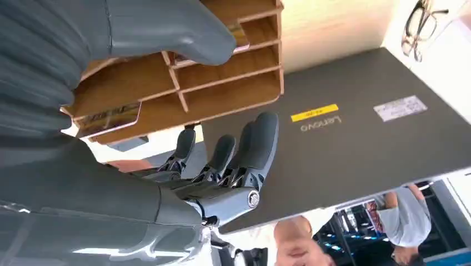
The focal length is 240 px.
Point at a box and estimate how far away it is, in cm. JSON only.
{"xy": [233, 91], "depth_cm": 24.5}
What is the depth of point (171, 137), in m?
0.56
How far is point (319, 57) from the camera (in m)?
0.42
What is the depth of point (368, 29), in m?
0.39
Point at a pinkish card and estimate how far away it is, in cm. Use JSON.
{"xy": [108, 118], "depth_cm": 20.5}
